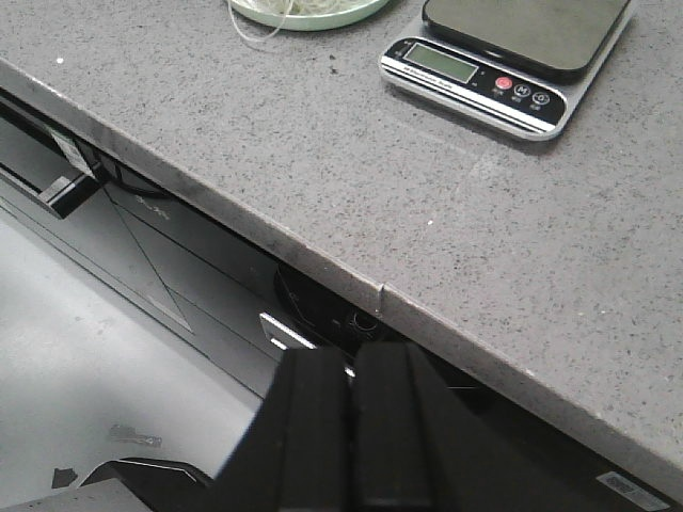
From where the picture was taken, the point at (162, 420) is about 123 cm away.
From where the picture was taken, the point at (62, 194) is about 68 cm away.
From where the picture was taken, the point at (179, 427) is about 122 cm away.
From where the picture was taken, the point at (156, 371) is about 129 cm away.
